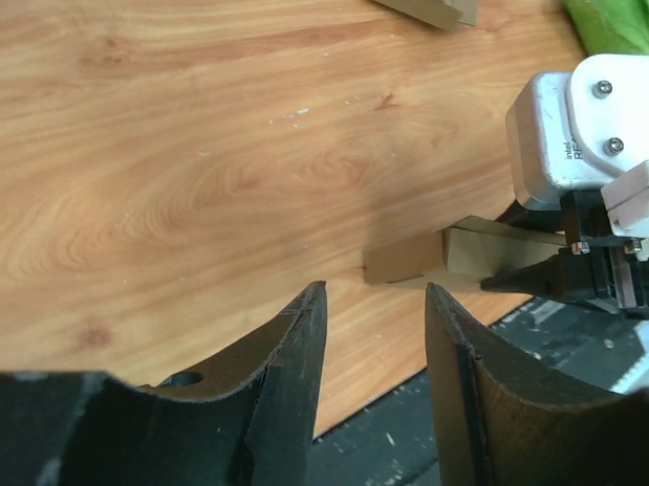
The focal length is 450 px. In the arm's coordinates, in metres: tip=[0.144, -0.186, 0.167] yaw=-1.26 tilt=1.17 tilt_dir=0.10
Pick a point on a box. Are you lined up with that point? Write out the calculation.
Box: at (461, 255)
Going straight down, the gripper lands at: (261, 316)
Gap right in the picture ≈ 0.091 m
Gap up in the picture ≈ 0.034 m
Picture right, in the arm's axes = (cos(yaw), sin(yaw)) = (cos(-1.26), sin(-1.26)) = (0.306, -0.952)
Picture up, in the arm's axes = (-sin(yaw), cos(yaw)) = (0.952, 0.306)
Move = gap right × picture right + gap up × picture up = 0.091 × (0.306, -0.952) + 0.034 × (0.952, 0.306) = (0.060, -0.076) m
Target = tip + move = (0.144, -0.186) + (0.060, -0.076) = (0.204, -0.262) m
Length of the move = √(0.060² + (-0.076)²) = 0.097 m
Lined up (within 0.02 m)? 0.097 ≥ 0.02, so no
